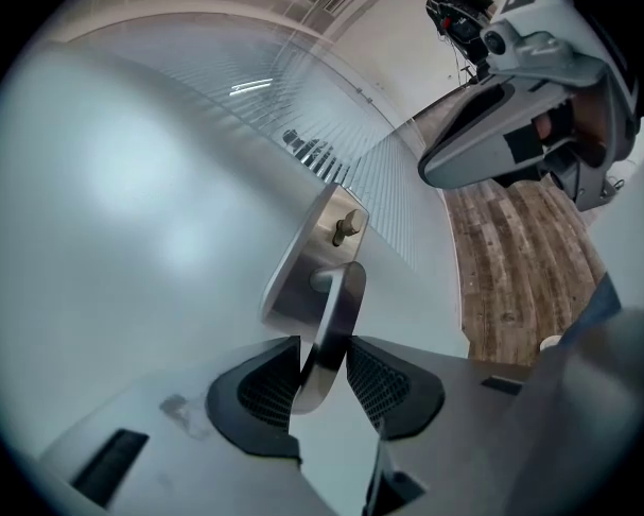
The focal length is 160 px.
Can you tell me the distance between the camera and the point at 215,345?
6.23 inches

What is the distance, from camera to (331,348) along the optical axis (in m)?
0.094

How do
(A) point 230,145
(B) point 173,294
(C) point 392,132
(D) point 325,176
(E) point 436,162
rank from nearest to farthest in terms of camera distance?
(E) point 436,162, (B) point 173,294, (A) point 230,145, (D) point 325,176, (C) point 392,132

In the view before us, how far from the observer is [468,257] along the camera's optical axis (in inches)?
33.25

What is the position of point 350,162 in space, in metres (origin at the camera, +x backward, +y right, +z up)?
(-0.406, 0.080, 0.266)

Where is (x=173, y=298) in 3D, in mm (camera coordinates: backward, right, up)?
(-144, -173, -48)

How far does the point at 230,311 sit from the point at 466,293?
113.1 cm

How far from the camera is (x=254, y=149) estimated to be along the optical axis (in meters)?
0.244

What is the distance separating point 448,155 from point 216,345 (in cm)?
27.4

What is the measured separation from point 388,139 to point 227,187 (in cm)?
88.4

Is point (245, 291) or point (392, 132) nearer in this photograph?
point (245, 291)

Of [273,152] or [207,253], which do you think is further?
[273,152]

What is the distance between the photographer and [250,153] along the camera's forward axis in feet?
0.788

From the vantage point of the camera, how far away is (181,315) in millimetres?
145

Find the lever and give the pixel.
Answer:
(333, 316)

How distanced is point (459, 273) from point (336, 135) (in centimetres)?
104.9

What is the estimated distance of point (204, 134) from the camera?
0.194 meters

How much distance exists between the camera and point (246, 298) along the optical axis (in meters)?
0.196
